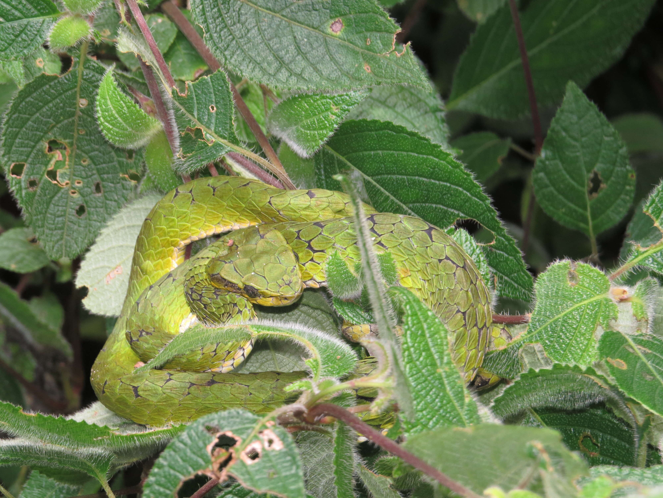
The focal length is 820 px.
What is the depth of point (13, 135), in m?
0.380
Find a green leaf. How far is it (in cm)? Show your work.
Pixel: (303, 336)
Edges: (138, 368), (355, 354)
Span in the image = sqrt((355 - 138)**2 + (368 - 354)**2) = 217 px
True span ~ 7.7 cm
Distance = focal length * true span / span in the image = 820 * 7.7 / 217 = 29.1 cm
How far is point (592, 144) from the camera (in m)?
0.442
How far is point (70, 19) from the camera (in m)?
0.360
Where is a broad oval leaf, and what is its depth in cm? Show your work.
Pixel: (420, 187)
Edges: (339, 129), (530, 275)
Span in the image = sqrt((530 - 339)**2 + (275 - 129)**2) = 240 px
True span ~ 10.7 cm
Distance = focal length * true span / span in the image = 820 * 10.7 / 240 = 36.6 cm
